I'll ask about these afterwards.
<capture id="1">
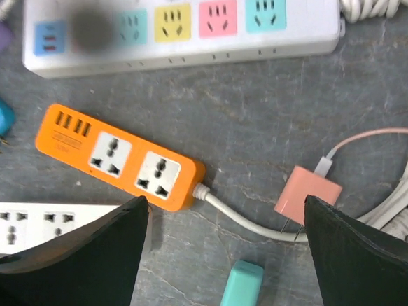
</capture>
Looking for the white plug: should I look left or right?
Left.
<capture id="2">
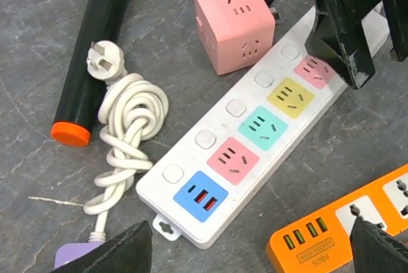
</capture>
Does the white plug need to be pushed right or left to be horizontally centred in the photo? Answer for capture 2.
Right.
